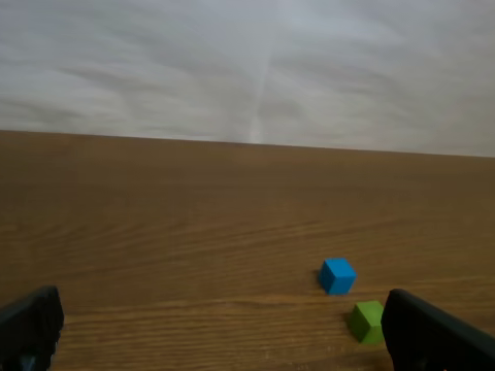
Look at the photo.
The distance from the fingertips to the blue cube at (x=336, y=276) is 0.287 m.
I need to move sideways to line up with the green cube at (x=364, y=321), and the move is 0.126 m right.
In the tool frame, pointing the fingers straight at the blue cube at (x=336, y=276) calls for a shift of 0.110 m right and 0.166 m down.
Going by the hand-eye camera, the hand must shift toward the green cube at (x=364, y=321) down.
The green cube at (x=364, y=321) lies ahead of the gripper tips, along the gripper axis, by 0.159 m.
